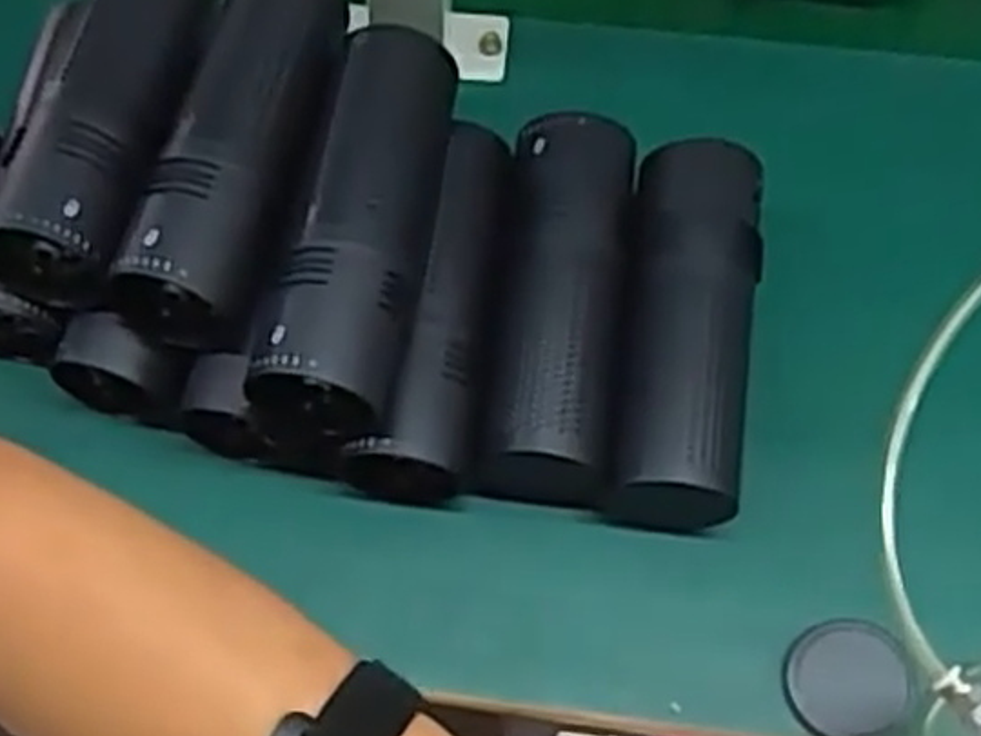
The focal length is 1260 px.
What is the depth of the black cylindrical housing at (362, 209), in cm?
51.7
